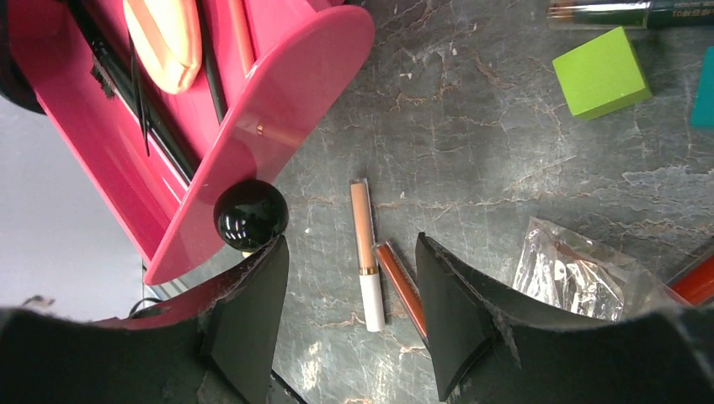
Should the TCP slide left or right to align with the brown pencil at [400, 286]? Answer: Right
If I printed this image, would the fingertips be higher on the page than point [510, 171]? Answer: No
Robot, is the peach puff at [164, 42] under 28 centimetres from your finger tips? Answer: Yes
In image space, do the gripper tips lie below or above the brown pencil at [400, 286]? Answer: Above
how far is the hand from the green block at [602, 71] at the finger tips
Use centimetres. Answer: 12 centimetres
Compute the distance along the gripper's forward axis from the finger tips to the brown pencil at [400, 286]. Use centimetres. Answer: 2 centimetres
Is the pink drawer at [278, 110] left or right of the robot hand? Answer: Left
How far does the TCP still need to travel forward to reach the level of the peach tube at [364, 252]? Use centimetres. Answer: 5 centimetres
